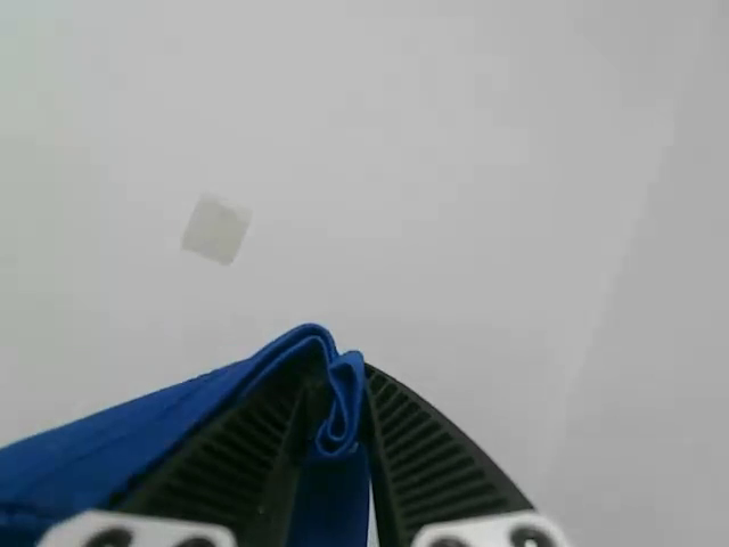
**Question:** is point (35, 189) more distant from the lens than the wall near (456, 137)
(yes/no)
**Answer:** no

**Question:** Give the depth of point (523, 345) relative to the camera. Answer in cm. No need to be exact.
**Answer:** approximately 66 centimetres

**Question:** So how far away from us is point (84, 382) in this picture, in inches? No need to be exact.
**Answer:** approximately 22 inches

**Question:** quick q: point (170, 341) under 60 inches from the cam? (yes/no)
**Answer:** yes

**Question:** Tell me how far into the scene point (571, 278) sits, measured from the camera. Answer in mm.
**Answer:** approximately 657 millimetres

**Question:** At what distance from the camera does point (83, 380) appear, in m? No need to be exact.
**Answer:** approximately 0.55 metres

